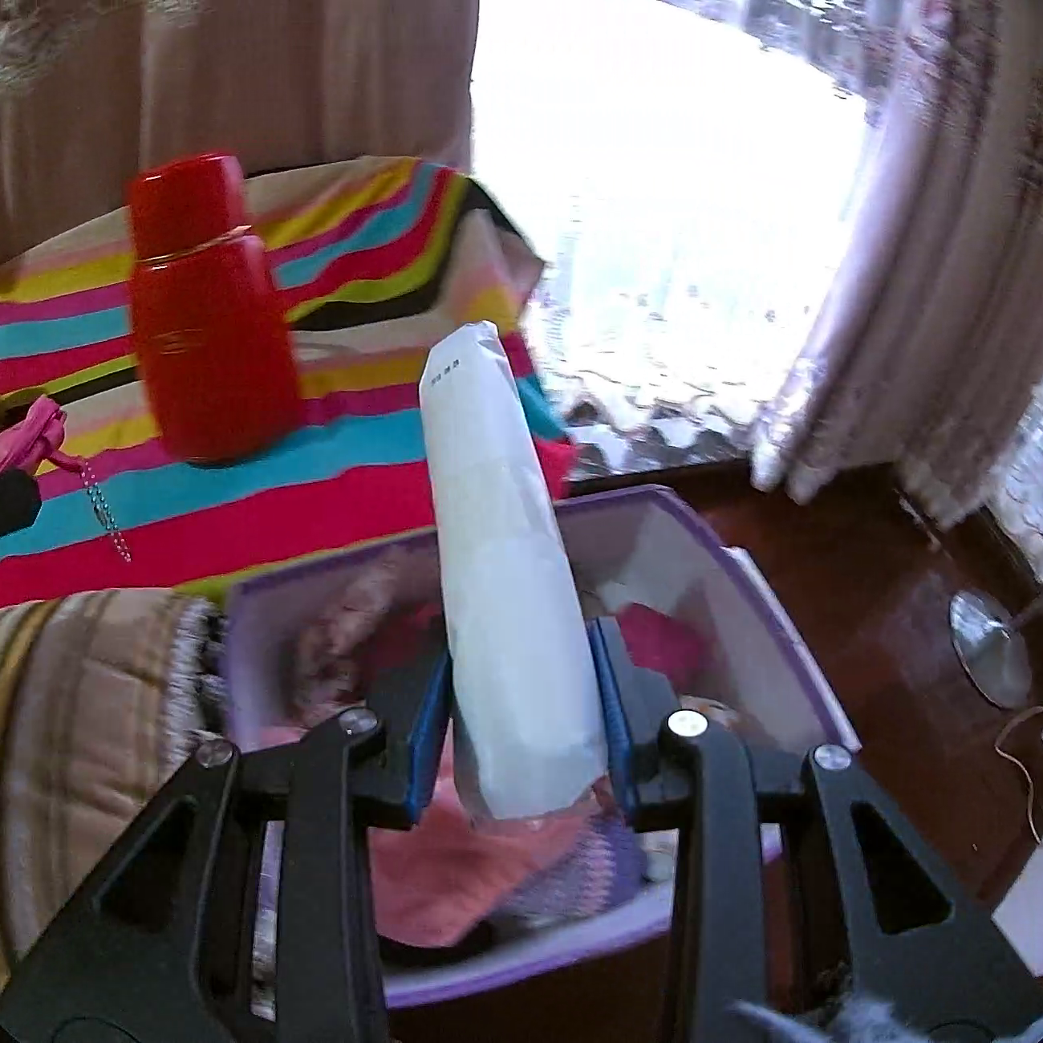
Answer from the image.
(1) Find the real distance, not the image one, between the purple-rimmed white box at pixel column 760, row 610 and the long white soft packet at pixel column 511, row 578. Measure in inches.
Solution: 9.8 in
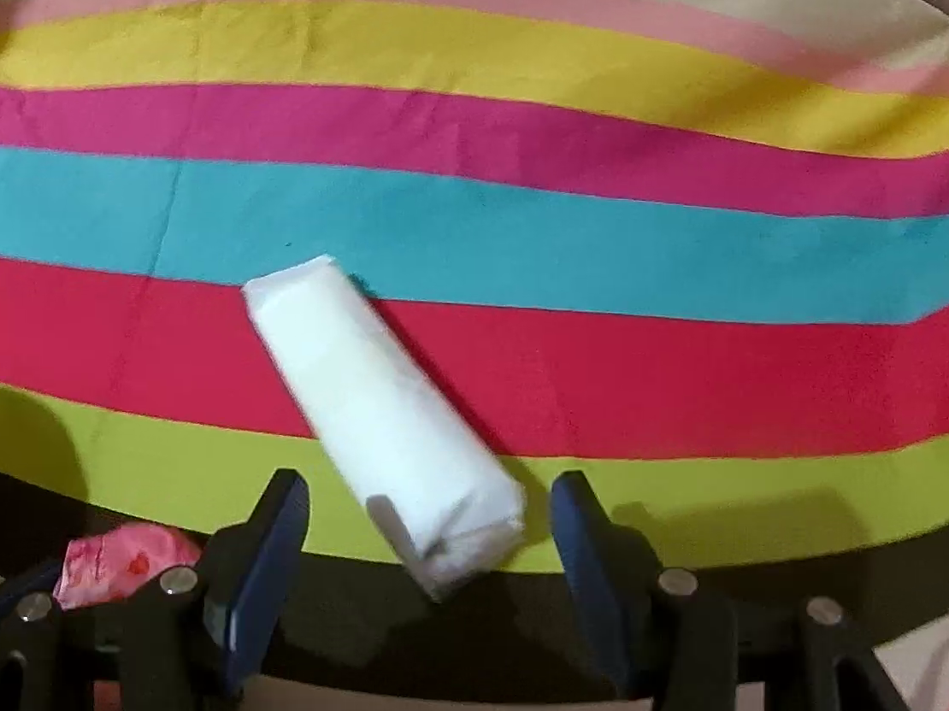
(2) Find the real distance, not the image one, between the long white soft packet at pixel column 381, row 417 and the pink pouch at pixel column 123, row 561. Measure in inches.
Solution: 3.9 in
